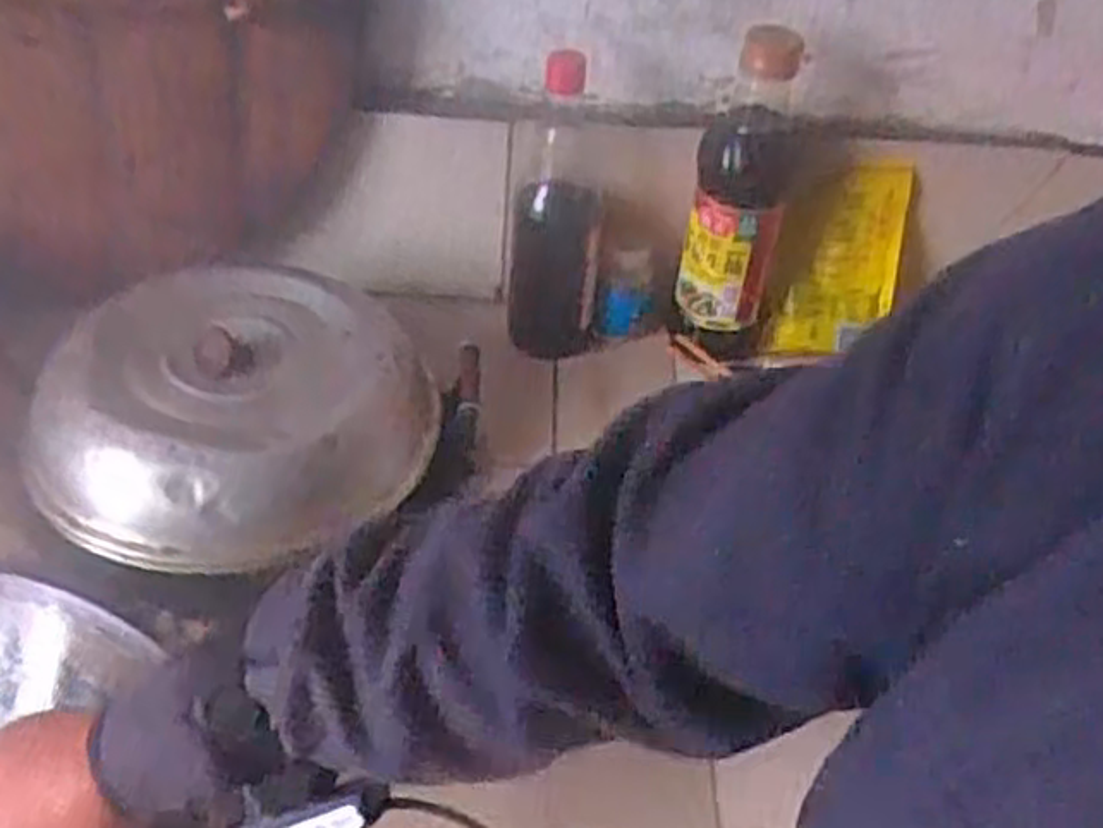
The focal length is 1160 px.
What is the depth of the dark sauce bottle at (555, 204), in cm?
88.6
